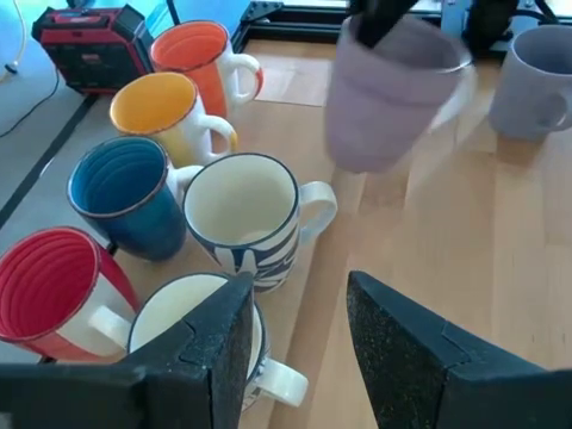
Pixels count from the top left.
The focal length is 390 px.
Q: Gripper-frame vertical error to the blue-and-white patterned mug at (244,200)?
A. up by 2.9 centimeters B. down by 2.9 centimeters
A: B.
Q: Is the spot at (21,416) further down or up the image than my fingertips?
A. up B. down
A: B.
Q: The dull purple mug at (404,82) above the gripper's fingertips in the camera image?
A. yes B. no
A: A.
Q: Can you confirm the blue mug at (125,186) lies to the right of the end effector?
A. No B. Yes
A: A.
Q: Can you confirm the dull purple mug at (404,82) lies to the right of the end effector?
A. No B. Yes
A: B.
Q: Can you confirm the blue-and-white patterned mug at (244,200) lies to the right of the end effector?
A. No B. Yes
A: A.
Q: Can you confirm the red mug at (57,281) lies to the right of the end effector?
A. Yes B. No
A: B.
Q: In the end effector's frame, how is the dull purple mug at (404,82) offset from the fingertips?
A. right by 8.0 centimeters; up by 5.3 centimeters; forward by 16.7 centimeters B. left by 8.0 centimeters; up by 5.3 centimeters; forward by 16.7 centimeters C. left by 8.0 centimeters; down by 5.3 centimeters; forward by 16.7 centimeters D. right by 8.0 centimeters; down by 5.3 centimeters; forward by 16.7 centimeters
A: A.
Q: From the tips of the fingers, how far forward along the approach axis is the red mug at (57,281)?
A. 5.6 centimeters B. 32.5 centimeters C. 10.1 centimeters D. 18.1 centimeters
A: D.
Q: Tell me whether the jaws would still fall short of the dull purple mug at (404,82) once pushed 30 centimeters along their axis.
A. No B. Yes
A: A.
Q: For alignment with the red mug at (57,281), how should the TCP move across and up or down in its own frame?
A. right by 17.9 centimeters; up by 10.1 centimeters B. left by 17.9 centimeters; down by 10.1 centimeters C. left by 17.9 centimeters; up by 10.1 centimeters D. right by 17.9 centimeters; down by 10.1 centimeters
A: B.
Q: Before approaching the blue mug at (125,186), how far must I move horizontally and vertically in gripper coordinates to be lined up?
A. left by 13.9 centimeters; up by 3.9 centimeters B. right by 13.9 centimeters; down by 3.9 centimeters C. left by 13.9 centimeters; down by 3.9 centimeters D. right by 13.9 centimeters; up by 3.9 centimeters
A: C.
